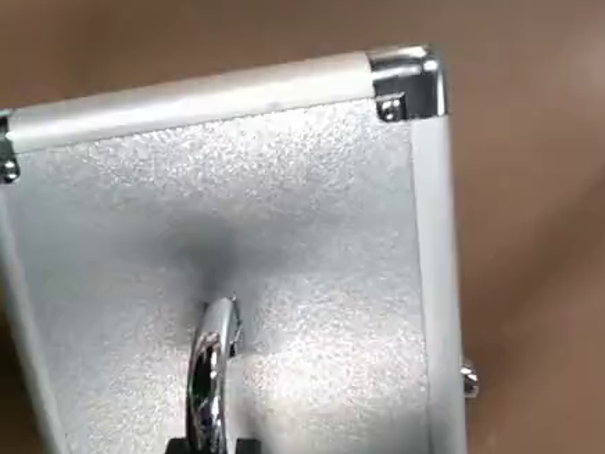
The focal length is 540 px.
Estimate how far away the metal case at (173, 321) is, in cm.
16.7
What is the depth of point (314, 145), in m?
0.151
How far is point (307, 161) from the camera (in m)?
0.153
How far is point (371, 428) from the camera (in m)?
0.169
